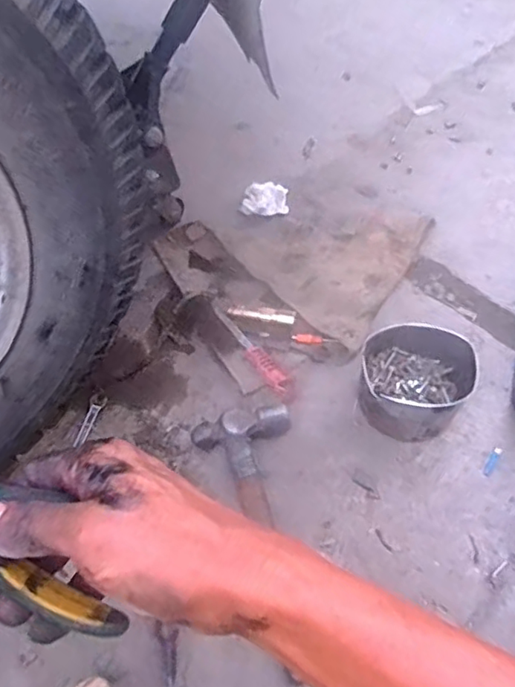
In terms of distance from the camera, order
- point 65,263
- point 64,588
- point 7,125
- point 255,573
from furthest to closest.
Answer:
point 65,263
point 7,125
point 64,588
point 255,573

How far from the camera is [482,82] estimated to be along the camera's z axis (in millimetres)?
1228

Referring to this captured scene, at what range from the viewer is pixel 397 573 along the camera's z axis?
65.2 cm

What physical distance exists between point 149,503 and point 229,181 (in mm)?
884

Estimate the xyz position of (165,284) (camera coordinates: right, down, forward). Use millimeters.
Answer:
(-144, -92, 911)

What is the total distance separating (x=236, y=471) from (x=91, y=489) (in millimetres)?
456

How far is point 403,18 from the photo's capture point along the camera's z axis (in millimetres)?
1355

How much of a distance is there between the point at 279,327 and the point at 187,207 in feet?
1.007

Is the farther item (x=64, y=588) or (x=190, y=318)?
(x=190, y=318)

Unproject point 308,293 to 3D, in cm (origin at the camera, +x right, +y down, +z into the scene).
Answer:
(7.3, -7.2, 83.7)

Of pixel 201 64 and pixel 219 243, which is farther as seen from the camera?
pixel 201 64

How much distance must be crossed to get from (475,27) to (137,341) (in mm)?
1081

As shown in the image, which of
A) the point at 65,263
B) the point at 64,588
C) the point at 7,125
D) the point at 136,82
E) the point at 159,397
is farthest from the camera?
the point at 136,82

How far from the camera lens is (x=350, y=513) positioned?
697 mm

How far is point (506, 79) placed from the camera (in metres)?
1.230

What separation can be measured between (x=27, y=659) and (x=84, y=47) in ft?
1.945

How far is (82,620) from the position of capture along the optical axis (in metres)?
0.279

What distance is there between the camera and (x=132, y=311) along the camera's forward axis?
2.902 feet

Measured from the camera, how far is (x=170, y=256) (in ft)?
3.069

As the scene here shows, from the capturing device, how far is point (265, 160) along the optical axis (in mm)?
1082

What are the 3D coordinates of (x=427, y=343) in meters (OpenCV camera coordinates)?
(0.228, 0.000, 0.783)

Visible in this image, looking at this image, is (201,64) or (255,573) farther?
(201,64)

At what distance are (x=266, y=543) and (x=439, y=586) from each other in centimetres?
48.6
